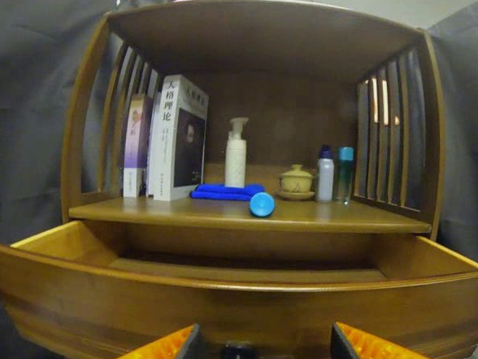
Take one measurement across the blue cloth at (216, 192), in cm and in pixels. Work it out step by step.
Real span ~ 13.3 cm
Endpoints: (192, 192), (259, 192)
Span in pixels = 259 - 192 = 67 px
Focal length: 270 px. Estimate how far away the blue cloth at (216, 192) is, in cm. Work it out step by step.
Depth = focal length * real span / span in pixels = 270 * 13.3 / 67 = 53.6 cm
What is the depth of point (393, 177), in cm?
47.0
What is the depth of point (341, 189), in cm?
58.4
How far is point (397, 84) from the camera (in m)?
0.423
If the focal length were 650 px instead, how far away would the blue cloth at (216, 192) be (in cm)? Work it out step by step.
Depth = focal length * real span / span in pixels = 650 * 13.3 / 67 = 129.0 cm
